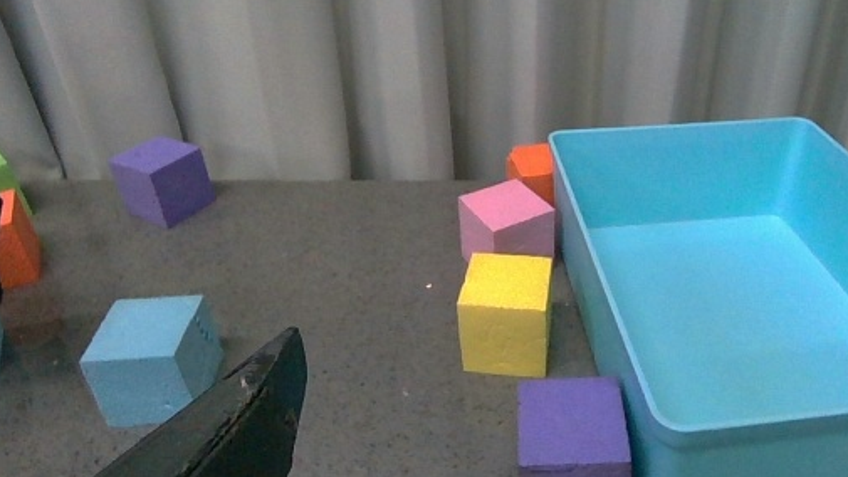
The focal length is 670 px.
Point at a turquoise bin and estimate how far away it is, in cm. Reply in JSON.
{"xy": [736, 251], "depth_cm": 59.3}
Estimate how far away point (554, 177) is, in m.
0.570
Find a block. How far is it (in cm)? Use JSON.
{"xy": [571, 422], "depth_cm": 36.1}
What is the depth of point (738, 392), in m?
0.453
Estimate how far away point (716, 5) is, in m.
0.664
